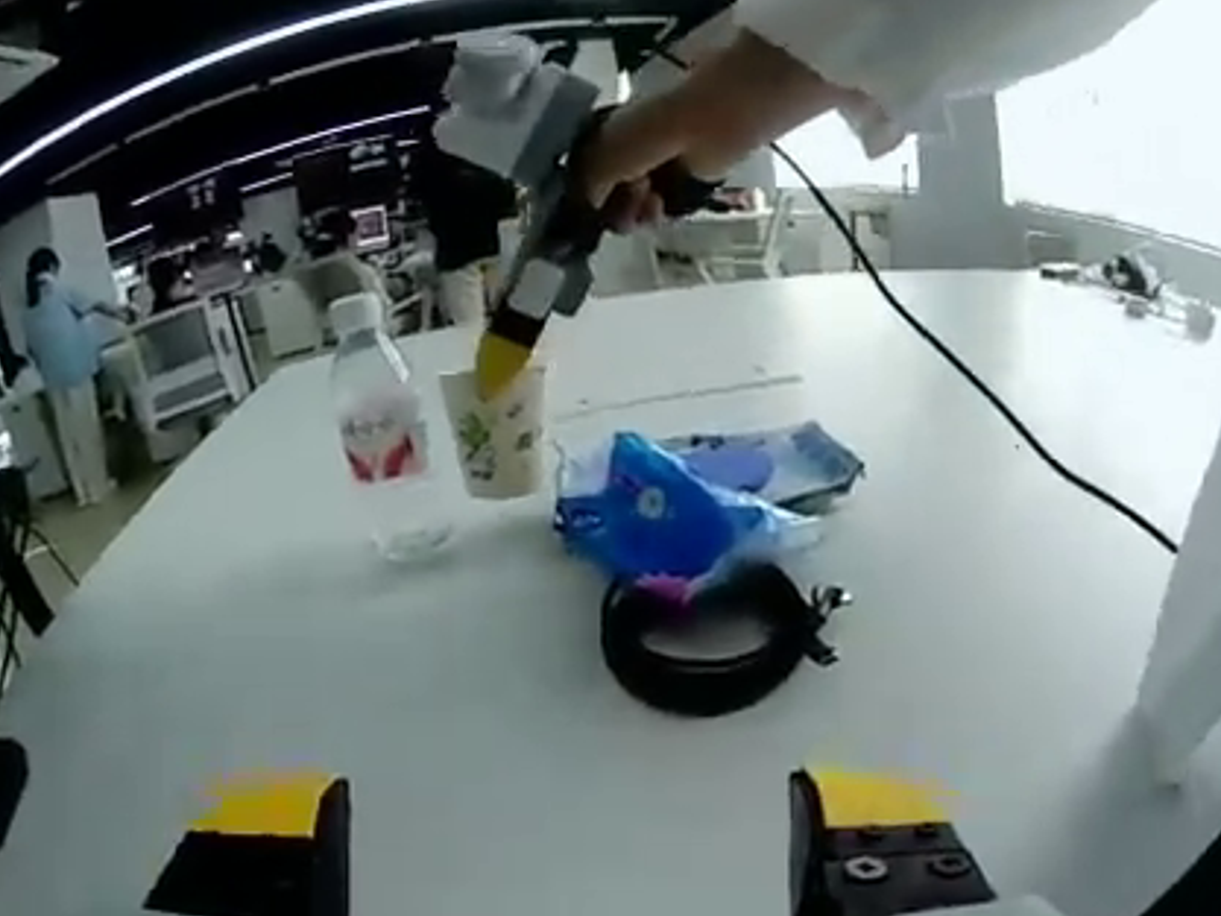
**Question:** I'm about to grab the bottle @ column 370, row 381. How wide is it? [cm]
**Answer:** Approximately 5.1cm.

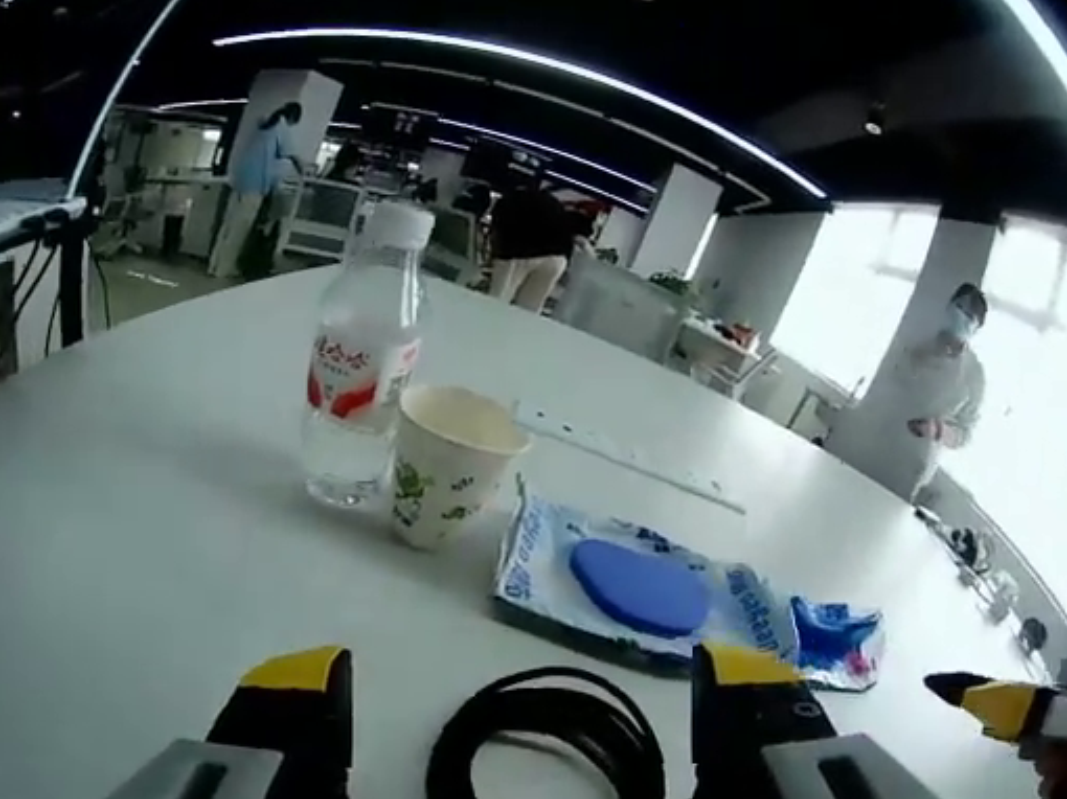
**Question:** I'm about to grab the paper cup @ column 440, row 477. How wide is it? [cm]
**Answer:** Approximately 5.8cm.

